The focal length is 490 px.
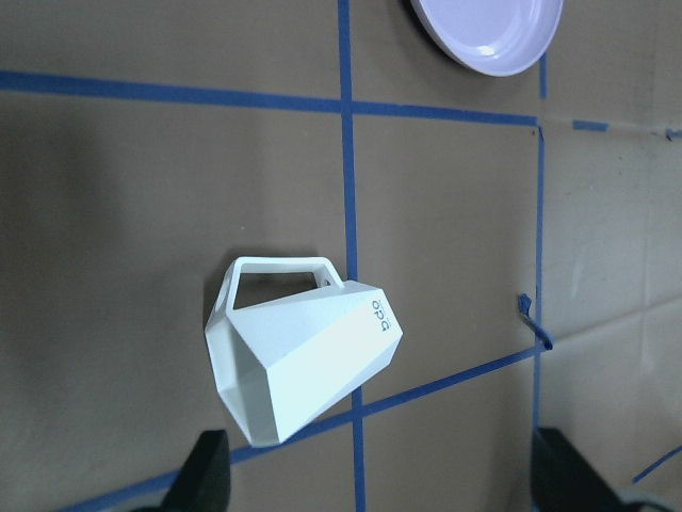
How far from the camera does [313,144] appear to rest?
0.348 m

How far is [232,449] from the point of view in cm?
33.4

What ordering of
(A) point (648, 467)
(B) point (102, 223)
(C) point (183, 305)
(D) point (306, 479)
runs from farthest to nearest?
(A) point (648, 467)
(D) point (306, 479)
(C) point (183, 305)
(B) point (102, 223)

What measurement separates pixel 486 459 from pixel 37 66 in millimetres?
490

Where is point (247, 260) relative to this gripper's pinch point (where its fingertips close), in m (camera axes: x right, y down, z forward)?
(-0.074, -0.055, 0.150)

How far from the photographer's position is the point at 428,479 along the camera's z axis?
1.476 ft

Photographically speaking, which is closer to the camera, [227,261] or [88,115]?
[88,115]

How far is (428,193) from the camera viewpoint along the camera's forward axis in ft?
1.367

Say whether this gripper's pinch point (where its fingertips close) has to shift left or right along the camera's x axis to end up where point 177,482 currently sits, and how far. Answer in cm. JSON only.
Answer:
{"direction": "left", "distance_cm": 5.1}

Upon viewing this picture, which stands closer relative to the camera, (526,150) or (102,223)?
(102,223)

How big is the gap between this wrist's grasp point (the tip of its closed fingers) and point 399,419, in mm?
276

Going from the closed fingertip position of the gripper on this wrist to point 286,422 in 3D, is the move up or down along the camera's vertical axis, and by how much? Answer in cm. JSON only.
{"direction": "down", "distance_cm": 3.2}

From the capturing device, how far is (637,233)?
0.635 metres

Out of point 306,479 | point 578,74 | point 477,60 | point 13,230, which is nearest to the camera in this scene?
point 13,230

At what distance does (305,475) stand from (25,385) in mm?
202

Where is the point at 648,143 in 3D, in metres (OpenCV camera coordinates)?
(0.387, -0.143, 0.628)

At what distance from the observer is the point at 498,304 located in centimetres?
48.4

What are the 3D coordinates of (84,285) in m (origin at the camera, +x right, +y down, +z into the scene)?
(-0.145, 0.017, 0.273)

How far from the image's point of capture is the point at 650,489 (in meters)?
0.735

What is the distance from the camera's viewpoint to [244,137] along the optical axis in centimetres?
31.8

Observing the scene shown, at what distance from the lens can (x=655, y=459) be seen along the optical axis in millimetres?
742

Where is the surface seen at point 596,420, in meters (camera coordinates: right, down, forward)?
(0.316, 0.208, 0.619)

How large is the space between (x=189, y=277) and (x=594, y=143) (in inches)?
18.61

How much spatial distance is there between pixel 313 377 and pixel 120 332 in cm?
11.5

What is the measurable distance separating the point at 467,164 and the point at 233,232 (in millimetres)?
227

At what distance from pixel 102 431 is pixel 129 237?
0.372ft

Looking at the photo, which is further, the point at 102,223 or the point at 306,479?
the point at 306,479
